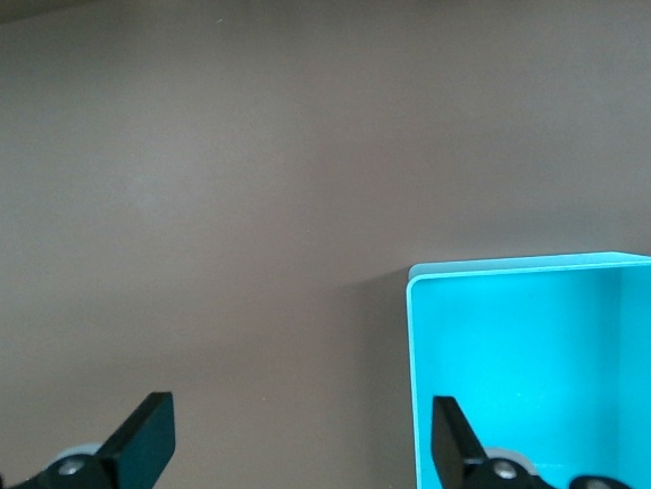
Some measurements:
If I'm looking through this camera, how far away is the point at 512,30 (inches)?
Answer:
The camera is separated from the point at 512,30 by 16.8 in.
What depth does the camera see the point at 102,234 at (inches)?
Answer:
The point at 102,234 is at a depth of 19.9 in.
What's the depth to the point at 333,242 (inches)?
Answer:
In this image, the depth of the point at 333,242 is roughly 18.8 in.
Quick check: how far is the point at 347,30 from the point at 451,156 (inches)?
Answer:
The distance of the point at 347,30 from the point at 451,156 is about 6.6 in.
how far is it the point at 102,234 to the point at 228,139
(Unit: inches)
Answer:
Taking depth into account, the point at 102,234 and the point at 228,139 are 7.3 in apart.
From the camera's point of view, is the point at 228,139 more than 31 in away?
Answer:
no
